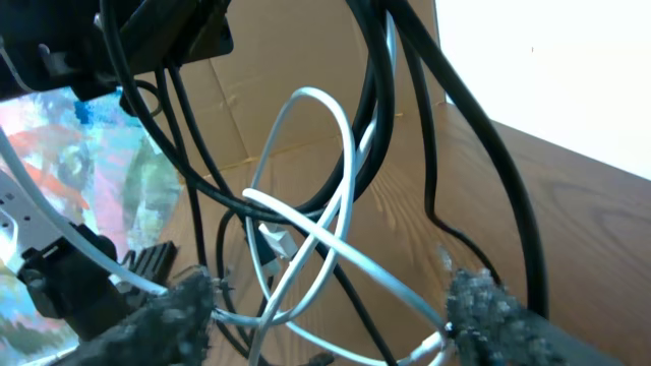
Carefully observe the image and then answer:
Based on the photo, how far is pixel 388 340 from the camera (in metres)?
0.348

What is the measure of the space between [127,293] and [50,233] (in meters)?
0.164

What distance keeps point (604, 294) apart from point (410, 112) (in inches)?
27.99

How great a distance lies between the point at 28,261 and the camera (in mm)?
347

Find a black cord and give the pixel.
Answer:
[499, 153]

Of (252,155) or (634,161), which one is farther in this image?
(252,155)

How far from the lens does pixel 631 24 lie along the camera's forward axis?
42.0 centimetres

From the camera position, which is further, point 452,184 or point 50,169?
point 50,169

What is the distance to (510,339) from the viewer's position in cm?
6.9

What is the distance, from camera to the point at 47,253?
0.362 metres

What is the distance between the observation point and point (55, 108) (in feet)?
2.766

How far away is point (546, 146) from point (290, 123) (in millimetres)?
610

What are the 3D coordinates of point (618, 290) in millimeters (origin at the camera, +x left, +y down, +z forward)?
(-296, 109, 326)

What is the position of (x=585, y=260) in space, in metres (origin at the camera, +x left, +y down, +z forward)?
(-0.294, 0.090, 0.366)

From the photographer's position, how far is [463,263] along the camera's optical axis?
411 millimetres

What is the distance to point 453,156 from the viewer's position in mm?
665

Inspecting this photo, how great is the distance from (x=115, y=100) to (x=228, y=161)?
329mm

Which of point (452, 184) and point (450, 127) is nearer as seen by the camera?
point (452, 184)
